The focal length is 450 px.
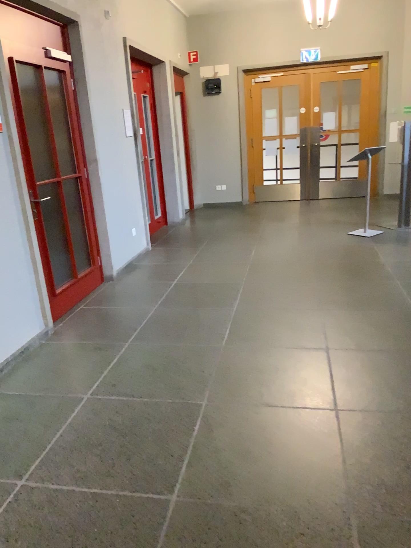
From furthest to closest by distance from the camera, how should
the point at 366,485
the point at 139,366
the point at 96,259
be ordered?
1. the point at 96,259
2. the point at 139,366
3. the point at 366,485

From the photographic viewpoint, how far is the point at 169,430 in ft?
7.41

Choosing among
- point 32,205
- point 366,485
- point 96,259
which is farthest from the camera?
point 96,259

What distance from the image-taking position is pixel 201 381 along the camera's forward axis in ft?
8.79

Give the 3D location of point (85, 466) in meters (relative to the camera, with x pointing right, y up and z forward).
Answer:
(-0.53, -0.89, 2.04)

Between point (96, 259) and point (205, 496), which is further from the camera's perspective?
point (96, 259)

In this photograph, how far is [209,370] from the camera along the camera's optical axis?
2791mm

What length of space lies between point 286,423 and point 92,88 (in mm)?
3591

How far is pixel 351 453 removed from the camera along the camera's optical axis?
201cm

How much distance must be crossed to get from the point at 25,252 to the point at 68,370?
2.94 feet

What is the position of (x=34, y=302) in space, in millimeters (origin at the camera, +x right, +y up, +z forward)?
(-1223, -243, 3262)

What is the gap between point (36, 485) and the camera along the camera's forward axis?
1.94 meters

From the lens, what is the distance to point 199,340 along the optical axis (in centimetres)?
321

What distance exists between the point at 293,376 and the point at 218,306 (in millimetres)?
1253

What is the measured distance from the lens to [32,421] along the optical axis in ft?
7.86

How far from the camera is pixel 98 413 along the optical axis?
2.44 metres

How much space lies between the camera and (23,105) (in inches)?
125

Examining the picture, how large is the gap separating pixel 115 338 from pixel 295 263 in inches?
87.5

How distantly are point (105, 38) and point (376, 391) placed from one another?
415 cm

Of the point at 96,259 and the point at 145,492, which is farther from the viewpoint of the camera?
the point at 96,259

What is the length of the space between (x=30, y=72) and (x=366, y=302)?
3.09m

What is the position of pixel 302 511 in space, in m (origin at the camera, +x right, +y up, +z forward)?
(0.37, -0.92, 1.72)

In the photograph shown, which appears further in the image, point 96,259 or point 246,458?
point 96,259
